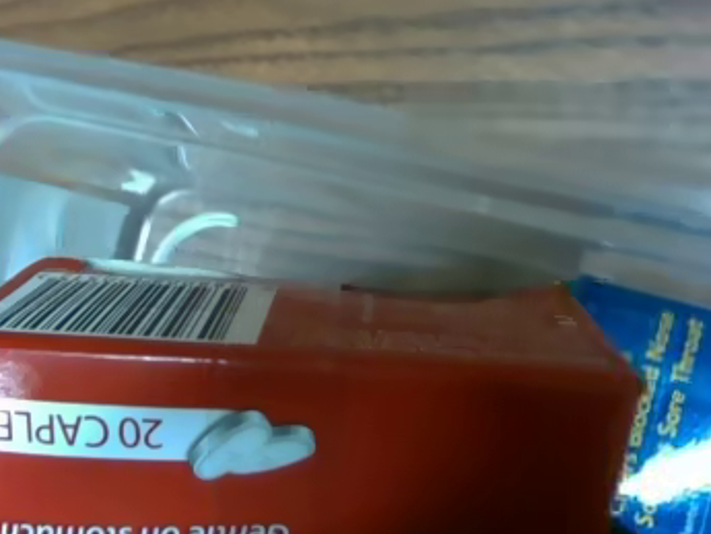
Say the depth of the red caplet box at (275,429). Tell me briefly.
6.0 centimeters or so.
Estimate depth: the spot at pixel (252,153). Answer in a sentence.
Its depth is about 18.9 centimeters.
Tell me how far into the scene the spot at pixel (310,462) sits, measured from the camera. Answer in a sentence.
That's 6.2 centimeters.
Guess how far the spot at pixel (31,312) is from the lens. Answer in a sentence.
The spot at pixel (31,312) sits about 6.3 centimeters away.
How far off is the spot at pixel (147,60) from whoever took this picture? Tell me briefly.
About 20.0 centimeters from the camera.
